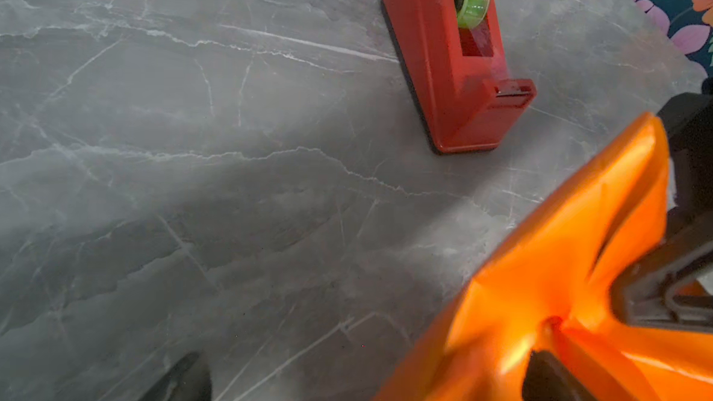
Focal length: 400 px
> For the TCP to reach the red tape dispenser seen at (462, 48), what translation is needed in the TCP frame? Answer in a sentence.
My fingers reach the red tape dispenser seen at (462, 48) once I move 6.5 cm right, 1.0 cm up and 23.8 cm forward.
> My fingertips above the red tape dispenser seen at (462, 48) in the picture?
No.
